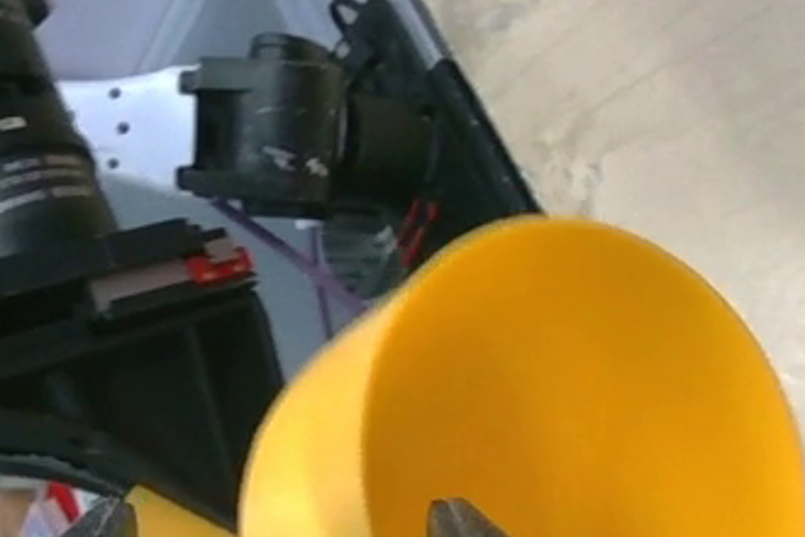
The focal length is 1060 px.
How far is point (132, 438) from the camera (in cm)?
28.7
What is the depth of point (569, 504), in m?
0.189
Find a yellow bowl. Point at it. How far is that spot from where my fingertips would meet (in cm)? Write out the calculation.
Where the fingertips would meet: at (281, 511), depth ~ 15.0 cm
Yellow bowl: at (557, 433), depth ~ 18.8 cm
Forward = object depth - fingertip depth = 18.8 - 15.0 = 3.8 cm
Right of the fingertips ~ 4.9 cm
Down from the fingertips ~ -1.0 cm
Total distance = sqrt(forward**2 + right**2 + down**2) = sqrt(3.8**2 + 4.9**2 + (-1.0)**2) = 6.3 cm
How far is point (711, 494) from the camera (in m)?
0.184
